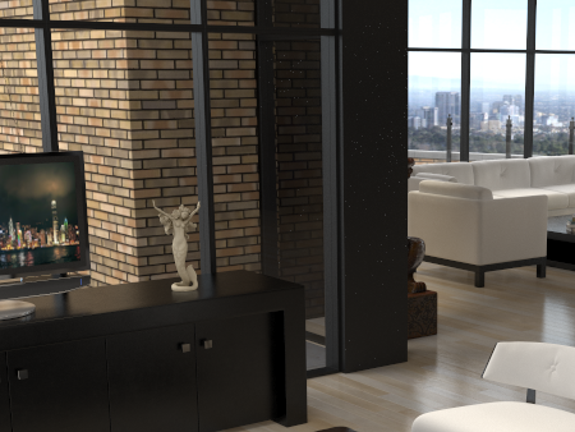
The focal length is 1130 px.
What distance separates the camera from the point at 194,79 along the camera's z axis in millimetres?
6256

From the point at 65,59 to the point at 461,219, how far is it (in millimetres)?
4669

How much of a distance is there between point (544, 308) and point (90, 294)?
13.9 ft

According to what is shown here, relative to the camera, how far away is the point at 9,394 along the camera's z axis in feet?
16.8

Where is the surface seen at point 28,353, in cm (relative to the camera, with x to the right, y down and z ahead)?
(-115, 62, 515)

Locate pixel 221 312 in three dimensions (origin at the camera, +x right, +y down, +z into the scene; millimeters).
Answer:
(-320, 473, 5557)

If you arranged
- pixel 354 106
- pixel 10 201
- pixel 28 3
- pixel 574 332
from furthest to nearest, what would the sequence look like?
pixel 574 332 > pixel 354 106 > pixel 28 3 > pixel 10 201

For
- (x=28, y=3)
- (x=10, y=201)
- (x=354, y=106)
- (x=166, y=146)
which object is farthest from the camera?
(x=354, y=106)

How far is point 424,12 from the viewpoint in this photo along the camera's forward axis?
39.7ft

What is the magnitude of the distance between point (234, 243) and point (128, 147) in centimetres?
83

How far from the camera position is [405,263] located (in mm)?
7037

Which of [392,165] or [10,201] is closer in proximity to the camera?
[10,201]

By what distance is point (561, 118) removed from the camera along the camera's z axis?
13.4 metres

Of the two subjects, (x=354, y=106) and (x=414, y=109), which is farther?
(x=414, y=109)

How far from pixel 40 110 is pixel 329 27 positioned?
179 cm

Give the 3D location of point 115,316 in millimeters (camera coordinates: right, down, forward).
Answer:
(-783, 463, 5258)

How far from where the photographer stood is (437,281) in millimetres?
9873

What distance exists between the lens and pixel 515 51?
1277 cm

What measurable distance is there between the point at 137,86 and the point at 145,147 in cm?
32

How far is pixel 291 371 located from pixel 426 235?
14.8 ft

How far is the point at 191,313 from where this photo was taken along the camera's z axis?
17.9 feet

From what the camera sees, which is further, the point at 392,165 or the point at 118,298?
the point at 392,165

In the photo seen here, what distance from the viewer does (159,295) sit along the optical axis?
5.60 m
